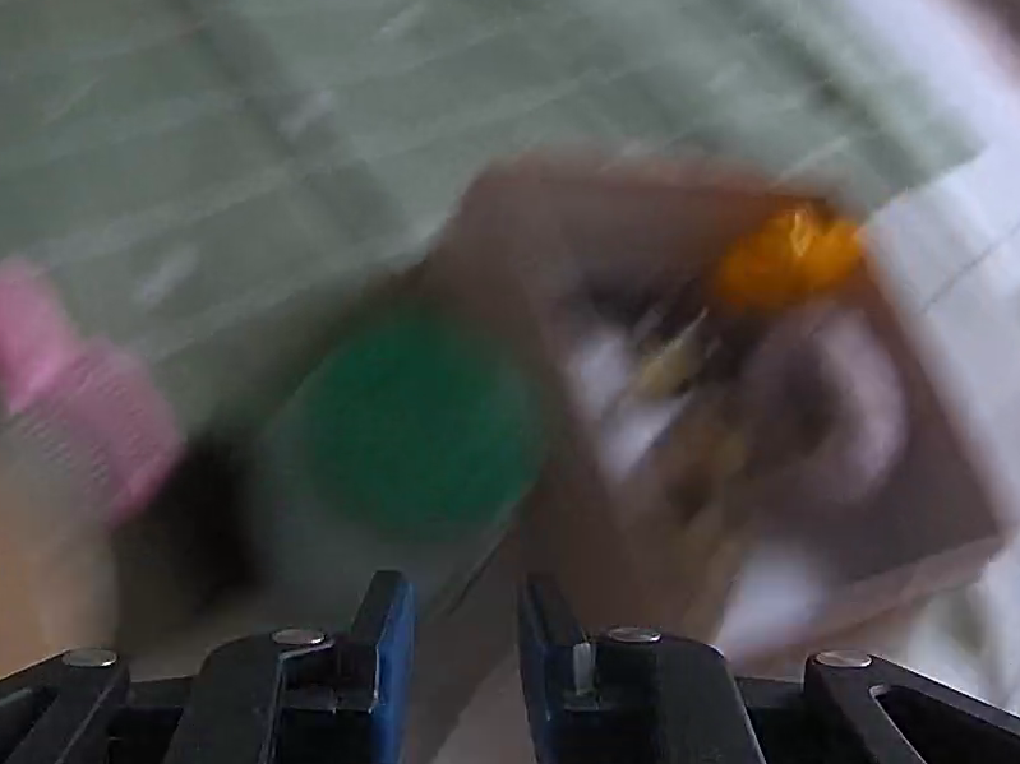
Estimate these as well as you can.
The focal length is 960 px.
Prompt: How wide is the flower where the fingers would close on it?
Response: 4.1cm.

Prompt: From the flower located at (789, 262), how far is the box located at (945, 490)?
Response: 12.6cm.

